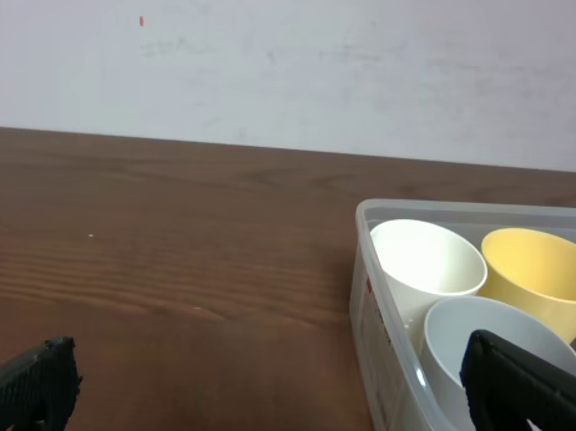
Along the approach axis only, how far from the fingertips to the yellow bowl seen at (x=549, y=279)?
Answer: 164 mm
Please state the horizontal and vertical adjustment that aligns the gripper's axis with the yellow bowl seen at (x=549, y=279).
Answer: right: 204 mm, down: 97 mm
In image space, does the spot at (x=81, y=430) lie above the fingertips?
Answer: no
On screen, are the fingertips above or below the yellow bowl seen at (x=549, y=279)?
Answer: below
